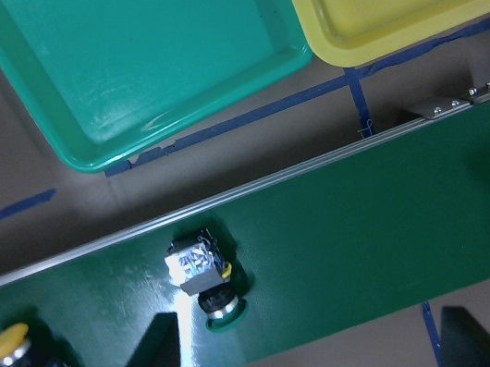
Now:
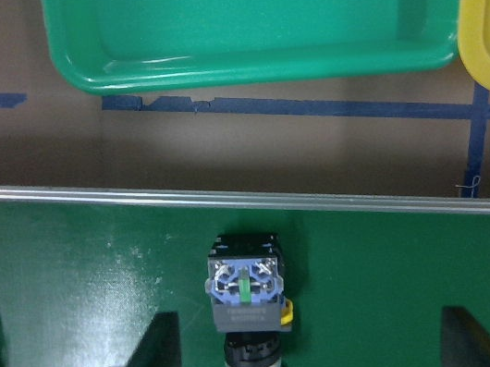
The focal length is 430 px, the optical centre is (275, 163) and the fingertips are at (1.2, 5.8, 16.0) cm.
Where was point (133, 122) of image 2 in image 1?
[130, 177]
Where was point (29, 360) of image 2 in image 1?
[95, 358]
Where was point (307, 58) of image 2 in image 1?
[220, 94]
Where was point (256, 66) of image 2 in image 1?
[188, 113]
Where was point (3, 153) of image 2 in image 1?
[54, 232]
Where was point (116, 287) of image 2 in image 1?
[127, 295]
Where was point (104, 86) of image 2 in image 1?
[101, 164]
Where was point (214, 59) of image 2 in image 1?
[163, 118]
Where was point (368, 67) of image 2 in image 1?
[261, 85]
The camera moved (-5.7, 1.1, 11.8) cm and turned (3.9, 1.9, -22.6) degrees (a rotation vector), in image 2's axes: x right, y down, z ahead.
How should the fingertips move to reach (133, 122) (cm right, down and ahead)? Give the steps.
In image 1: (130, 177)
Lens distortion: small
With the camera's turn undone = (130, 177) rotated by (-3.9, -1.9, 22.6) degrees = (114, 146)
Parallax in y = 146 - 122 = 24 px
Pixels from centre = 146 - 163 = -17 px
Depth = (focal length * move down - pixels from centre * move ahead) / parallax = (430 * 1.1 - (-17) * 11.8) / 24 = (473 - (-200.6)) / 24 = 673.6 / 24 = 28.1 cm
Right of the camera = (x - centre x) * depth / focal length = (133 - 275) * 28.1 / 430 = -9.3 cm
Down from the camera = (y - centre y) * depth / focal length = (122 - 163) * 28.1 / 430 = -2.7 cm
From the fingertips = (right, down, depth) - fingertips = (-9.3, -2.7, 28.1) - (1.2, 5.8, 16.0) = (-10.5, -8.5, 12.1) cm
Would closing now pinch that exact spot? no
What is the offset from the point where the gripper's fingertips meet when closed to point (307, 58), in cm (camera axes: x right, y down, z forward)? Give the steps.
In image 1: (220, 94)
Lens distortion: small
With the camera's turn undone = (220, 94) rotated by (-3.9, -1.9, 22.6) degrees = (231, 104)
Parallax in x = 231 - 307 = -76 px
Pixels from centre = 231 - 275 = -44 px
Depth = (focal length * move right - pixels from centre * move ahead) / parallax = (430 * (-5.7) - (-44) * 11.8) / (-76) = (-2451 - (-519.2)) / (-76) = -1931.8 / (-76) = 25.4 cm
Right of the camera = (x - centre x) * depth / focal length = (307 - 275) * 25.4 / 430 = 1.9 cm
Down from the camera = (y - centre y) * depth / focal length = (58 - 163) * 25.4 / 430 = -6.2 cm
From the fingertips = (right, down, depth) - fingertips = (1.9, -6.2, 25.4) - (1.2, 5.8, 16.0) = (0.7, -12.0, 9.4) cm
Would closing now pinch that exact spot? no
